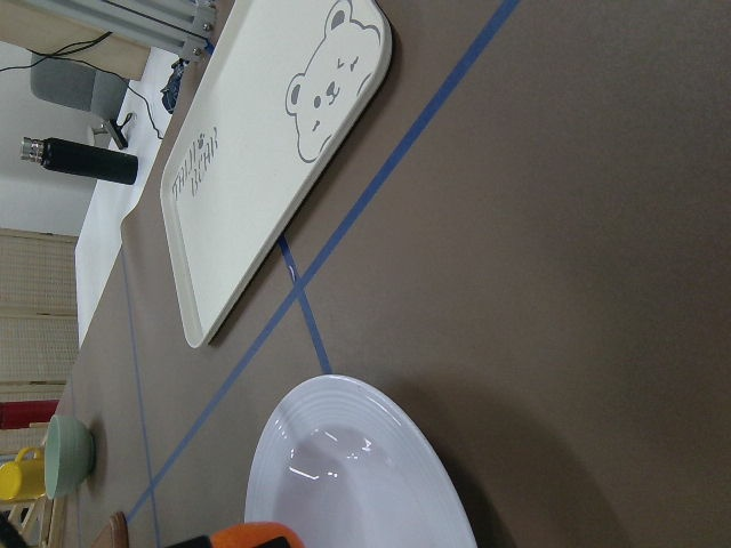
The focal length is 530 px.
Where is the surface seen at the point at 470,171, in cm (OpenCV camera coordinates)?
(5.7, -5.5, 29.0)

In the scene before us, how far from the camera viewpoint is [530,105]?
0.263 m

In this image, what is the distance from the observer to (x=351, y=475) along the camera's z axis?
32.3 cm

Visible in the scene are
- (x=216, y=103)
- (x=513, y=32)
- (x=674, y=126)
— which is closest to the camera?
(x=674, y=126)

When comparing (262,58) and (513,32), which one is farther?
(262,58)

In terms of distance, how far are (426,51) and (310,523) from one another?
1.026 feet

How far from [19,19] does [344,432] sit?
1.236 metres

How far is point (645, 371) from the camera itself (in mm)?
209

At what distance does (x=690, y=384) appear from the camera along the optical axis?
196mm

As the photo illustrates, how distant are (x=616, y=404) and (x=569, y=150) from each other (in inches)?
4.51

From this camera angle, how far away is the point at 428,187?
0.313 meters

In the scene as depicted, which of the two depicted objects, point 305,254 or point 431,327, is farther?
point 305,254

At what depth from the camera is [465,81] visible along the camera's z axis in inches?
11.75

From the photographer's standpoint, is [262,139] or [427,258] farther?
[262,139]

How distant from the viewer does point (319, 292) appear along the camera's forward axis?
0.396 metres

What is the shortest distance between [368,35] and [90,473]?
859 mm

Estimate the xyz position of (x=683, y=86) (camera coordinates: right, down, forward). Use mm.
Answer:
(125, -73, 207)

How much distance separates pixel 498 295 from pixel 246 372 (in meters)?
0.286

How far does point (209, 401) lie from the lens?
534 millimetres

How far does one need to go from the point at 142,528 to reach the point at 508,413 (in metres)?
0.596

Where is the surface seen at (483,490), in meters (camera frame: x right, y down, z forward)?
(0.059, 0.109, 0.265)

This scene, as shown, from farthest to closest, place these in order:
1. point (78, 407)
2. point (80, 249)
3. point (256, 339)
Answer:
point (80, 249) → point (78, 407) → point (256, 339)

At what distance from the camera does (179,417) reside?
59.5 centimetres
